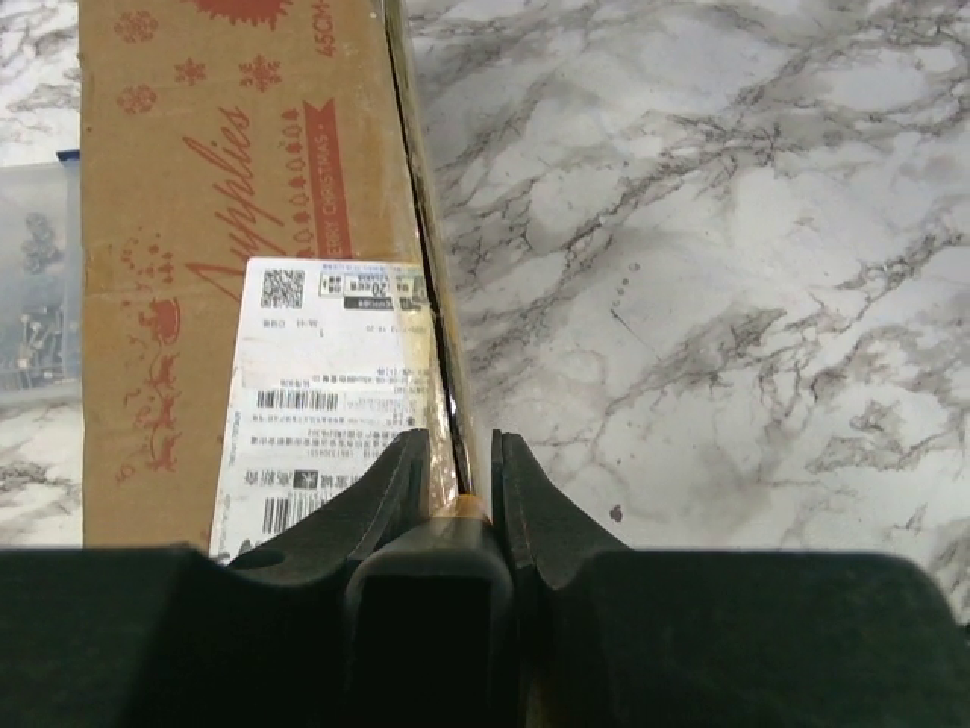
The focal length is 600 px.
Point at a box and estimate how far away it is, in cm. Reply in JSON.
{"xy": [38, 193], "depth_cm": 36.0}
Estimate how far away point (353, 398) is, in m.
0.227
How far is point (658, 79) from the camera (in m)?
0.417
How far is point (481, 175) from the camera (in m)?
0.393
